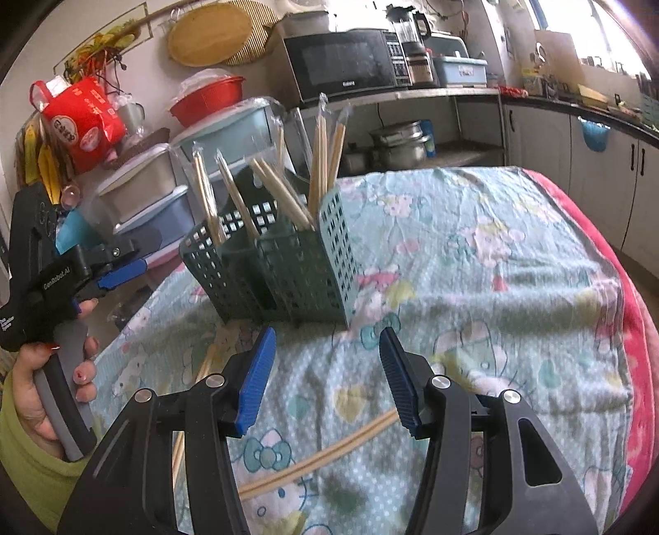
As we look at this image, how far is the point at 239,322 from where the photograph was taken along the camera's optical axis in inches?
11.39

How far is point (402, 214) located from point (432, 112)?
1277 mm

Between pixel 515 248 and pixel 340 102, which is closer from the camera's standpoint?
pixel 515 248

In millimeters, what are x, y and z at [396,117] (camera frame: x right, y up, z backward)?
(374, 821, -1145)

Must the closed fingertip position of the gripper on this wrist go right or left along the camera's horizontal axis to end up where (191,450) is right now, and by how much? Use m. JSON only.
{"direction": "left", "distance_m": 0.035}

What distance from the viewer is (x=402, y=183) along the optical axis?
1.628 ft

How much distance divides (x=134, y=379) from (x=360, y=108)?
4.368 ft

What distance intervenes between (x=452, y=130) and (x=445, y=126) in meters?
0.060

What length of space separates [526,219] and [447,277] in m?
0.194

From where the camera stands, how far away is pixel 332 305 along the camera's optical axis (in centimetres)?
23.4

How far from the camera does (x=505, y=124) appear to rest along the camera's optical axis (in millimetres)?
955

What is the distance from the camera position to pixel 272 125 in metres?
0.730

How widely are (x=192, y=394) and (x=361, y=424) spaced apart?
13.7cm

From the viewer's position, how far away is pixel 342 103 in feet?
2.282

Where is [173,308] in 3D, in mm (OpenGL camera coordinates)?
(-255, -62, -361)

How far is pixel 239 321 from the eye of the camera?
0.954ft

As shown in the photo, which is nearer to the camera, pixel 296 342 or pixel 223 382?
pixel 223 382

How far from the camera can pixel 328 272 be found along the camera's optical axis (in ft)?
0.684

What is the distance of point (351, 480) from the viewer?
0.125 metres

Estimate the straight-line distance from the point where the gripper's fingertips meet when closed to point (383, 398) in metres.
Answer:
0.085

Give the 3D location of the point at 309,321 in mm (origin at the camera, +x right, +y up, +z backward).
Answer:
(-19, -53, -259)

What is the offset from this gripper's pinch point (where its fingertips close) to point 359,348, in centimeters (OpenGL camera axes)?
(2.8, -3.3, -8.8)

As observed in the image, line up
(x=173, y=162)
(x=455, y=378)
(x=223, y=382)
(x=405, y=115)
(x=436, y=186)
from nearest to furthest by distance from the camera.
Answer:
(x=223, y=382)
(x=455, y=378)
(x=436, y=186)
(x=173, y=162)
(x=405, y=115)

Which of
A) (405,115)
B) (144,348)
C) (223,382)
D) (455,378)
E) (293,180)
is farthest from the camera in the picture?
(405,115)

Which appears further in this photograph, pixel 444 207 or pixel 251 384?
pixel 444 207

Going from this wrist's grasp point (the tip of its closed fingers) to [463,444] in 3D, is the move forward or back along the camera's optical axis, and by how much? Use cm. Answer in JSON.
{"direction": "back", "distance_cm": 8.2}

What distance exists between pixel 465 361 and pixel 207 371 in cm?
25.1
